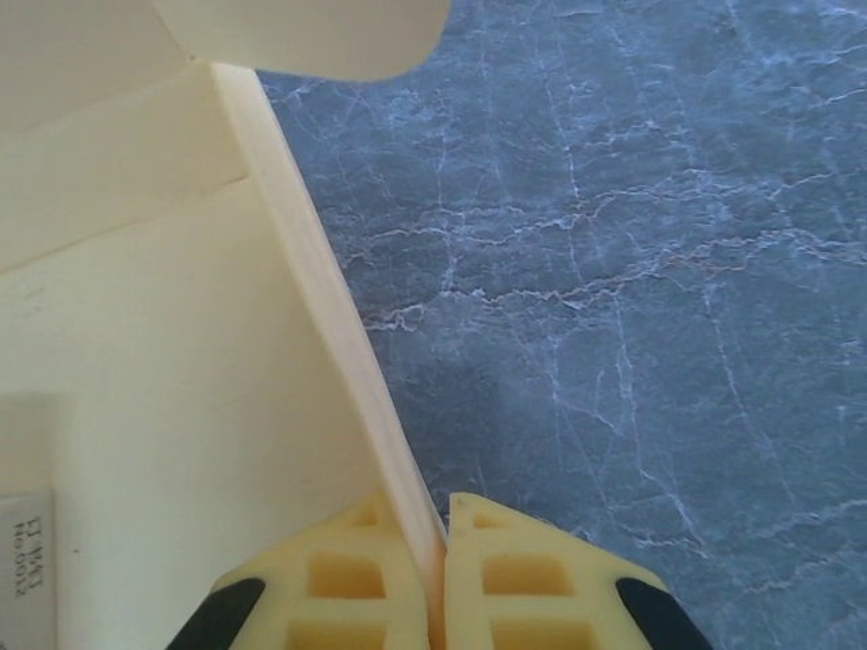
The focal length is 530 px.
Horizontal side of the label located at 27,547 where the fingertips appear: right
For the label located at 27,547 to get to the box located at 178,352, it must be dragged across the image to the right.
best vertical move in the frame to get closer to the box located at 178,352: up
